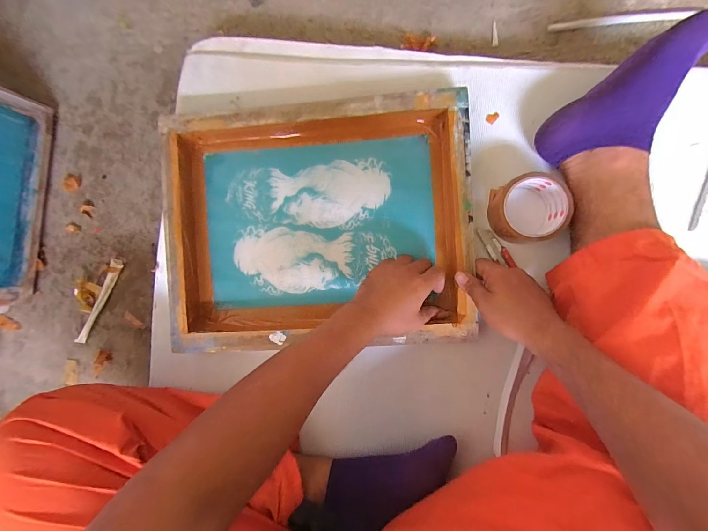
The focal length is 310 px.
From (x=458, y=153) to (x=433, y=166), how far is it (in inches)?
1.81

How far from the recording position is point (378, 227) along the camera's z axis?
47.6 centimetres

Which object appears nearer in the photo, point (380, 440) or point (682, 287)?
point (682, 287)

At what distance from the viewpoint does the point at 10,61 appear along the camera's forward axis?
57.8 cm

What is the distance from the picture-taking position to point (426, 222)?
469 mm

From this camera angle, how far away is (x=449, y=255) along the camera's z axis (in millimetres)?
467

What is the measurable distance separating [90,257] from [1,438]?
0.323m

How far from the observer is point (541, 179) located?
0.420m

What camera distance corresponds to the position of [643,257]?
1.142 feet

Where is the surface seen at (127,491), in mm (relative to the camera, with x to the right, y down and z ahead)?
(-164, 164, 223)

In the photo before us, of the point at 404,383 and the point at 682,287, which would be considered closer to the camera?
the point at 682,287

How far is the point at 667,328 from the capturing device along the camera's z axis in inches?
12.55

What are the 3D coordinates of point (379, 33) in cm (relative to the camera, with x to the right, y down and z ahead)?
(4.3, -39.9, 53.1)

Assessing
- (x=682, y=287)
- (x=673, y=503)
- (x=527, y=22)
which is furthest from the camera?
(x=527, y=22)

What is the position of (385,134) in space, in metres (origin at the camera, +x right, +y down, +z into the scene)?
(0.047, -0.200, 0.469)

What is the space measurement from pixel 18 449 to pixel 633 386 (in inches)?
25.51

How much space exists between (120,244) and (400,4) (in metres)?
0.660

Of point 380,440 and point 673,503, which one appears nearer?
point 673,503

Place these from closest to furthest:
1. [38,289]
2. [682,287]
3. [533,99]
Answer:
[682,287], [533,99], [38,289]

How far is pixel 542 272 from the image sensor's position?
0.452 m

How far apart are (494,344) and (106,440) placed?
517 mm

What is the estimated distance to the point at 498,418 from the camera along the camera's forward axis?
17.87 inches

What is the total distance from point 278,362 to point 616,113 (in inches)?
19.44
